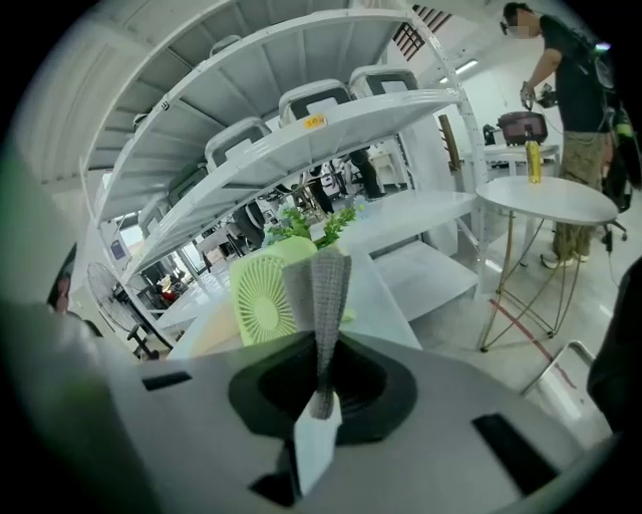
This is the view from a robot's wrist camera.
Operator: Please tell me the depth of the grey cloth as seen from the camera. Use a full sentence. Not visible? Then just say 'None'.
Robot: The estimated depth of the grey cloth from the camera is 0.091m.
Operator: Find a green fan. Give the pixel, then the depth in m. Not visible? Then just say 'None'.
Robot: (264, 293), 0.144m
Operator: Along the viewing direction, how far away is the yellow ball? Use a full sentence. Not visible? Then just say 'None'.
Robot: None
